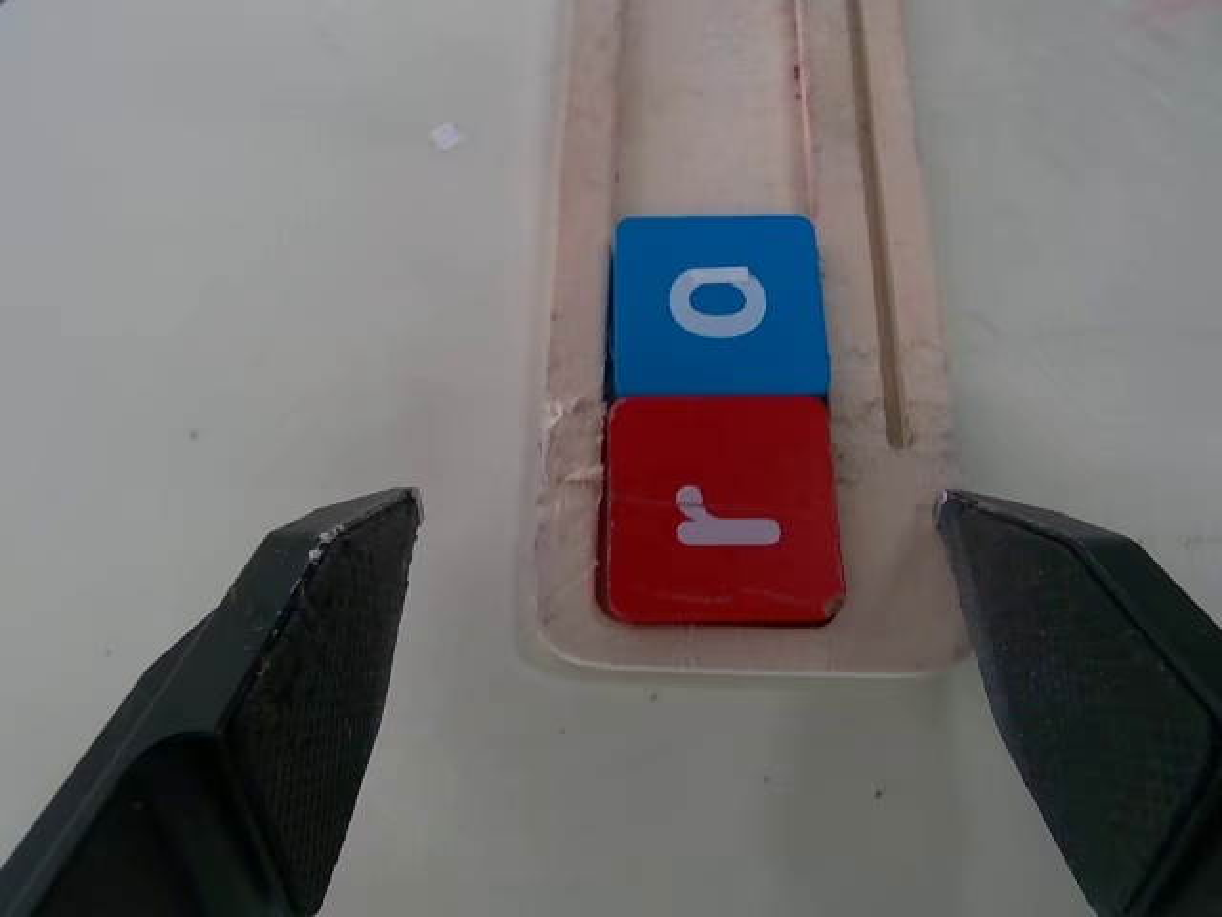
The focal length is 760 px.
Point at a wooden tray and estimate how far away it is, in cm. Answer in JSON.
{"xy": [707, 106], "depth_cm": 13.4}
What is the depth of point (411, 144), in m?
0.136
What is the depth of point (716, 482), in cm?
10.4
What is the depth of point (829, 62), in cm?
13.5
